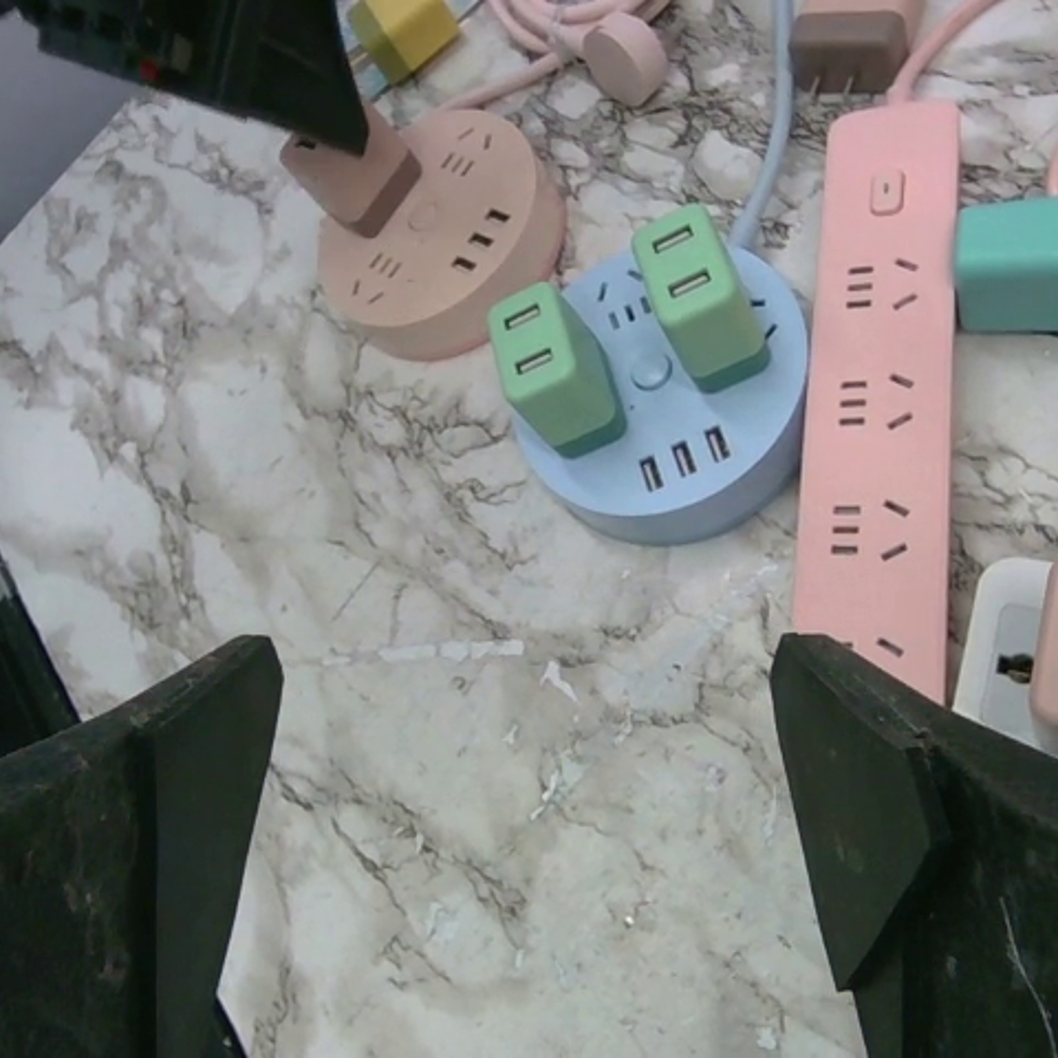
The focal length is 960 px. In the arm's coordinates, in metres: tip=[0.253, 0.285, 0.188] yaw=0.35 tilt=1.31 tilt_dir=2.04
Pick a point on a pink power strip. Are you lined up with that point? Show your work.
Pink power strip: pixel (878, 397)
Where the gripper would land if it went straight down: (768, 801)
Gap right in the image ≈ 0.051 m
Gap up in the image ≈ 0.114 m
Image right, in the arm's axes = (cos(yaw), sin(yaw)) = (cos(0.35), sin(0.35)) = (0.939, 0.343)
Image up, in the arm's axes = (-sin(yaw), cos(yaw)) = (-0.343, 0.939)
Move = gap right × image right + gap up × image up = 0.051 × (0.939, 0.343) + 0.114 × (-0.343, 0.939) = (0.009, 0.125) m
Target = tip + move = (0.253, 0.285) + (0.009, 0.125) = (0.262, 0.410) m
Length of the move = √(0.009² + 0.125²) = 0.125 m
Lined up (within 0.02 m)? 0.125 ≥ 0.02, so no
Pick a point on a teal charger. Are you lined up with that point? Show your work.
Teal charger: pixel (1034, 243)
Where the gripper would land if it went straight down: (768, 801)
Gap right in the image ≈ 0.103 m
Gap up in the image ≈ 0.147 m
Image right, in the arm's axes = (cos(yaw), sin(yaw)) = (cos(0.35), sin(0.35)) = (0.939, 0.343)
Image up, in the arm's axes = (-sin(yaw), cos(yaw)) = (-0.343, 0.939)
Move = gap right × image right + gap up × image up = 0.103 × (0.939, 0.343) + 0.147 × (-0.343, 0.939) = (0.046, 0.173) m
Target = tip + move = (0.253, 0.285) + (0.046, 0.173) = (0.299, 0.458) m
Length of the move = √(0.046² + 0.173²) = 0.179 m
Lined up (within 0.02 m)? 0.179 ≥ 0.02, so no
